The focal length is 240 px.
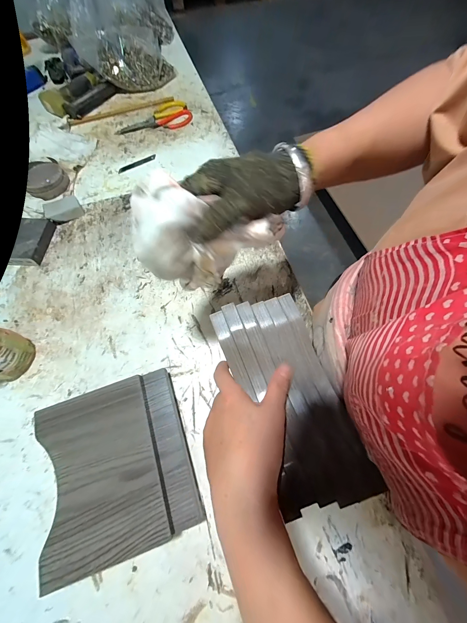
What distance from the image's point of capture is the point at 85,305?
0.45 meters

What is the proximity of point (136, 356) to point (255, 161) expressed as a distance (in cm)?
33.4

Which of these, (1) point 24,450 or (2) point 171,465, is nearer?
(2) point 171,465

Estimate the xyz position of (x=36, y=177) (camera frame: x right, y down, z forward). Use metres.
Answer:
(-0.456, -0.310, 0.566)

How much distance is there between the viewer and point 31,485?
0.34 m

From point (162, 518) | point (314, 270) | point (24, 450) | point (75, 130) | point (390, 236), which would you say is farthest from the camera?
point (314, 270)

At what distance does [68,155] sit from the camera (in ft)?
2.11

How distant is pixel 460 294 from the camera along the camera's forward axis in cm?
14.1

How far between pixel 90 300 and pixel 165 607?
44.2 cm

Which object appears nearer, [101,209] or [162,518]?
[162,518]

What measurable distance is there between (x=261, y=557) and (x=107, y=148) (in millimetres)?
851

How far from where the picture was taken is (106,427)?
323 millimetres

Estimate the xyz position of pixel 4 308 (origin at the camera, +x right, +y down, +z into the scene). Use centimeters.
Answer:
(-42.8, -0.6, 45.8)

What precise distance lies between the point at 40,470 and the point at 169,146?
2.377 ft

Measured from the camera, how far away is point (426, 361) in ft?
0.41

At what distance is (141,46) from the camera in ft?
2.25

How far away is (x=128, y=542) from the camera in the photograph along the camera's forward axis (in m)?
0.27

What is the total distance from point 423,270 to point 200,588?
16.29 inches

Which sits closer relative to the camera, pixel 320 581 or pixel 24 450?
pixel 320 581

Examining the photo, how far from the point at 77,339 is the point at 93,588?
1.080ft

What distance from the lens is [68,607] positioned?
0.29 meters

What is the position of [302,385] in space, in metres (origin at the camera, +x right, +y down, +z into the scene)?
(0.073, 0.078, 0.257)

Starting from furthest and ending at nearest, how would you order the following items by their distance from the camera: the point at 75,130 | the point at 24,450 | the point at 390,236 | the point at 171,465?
the point at 75,130 → the point at 24,450 → the point at 171,465 → the point at 390,236
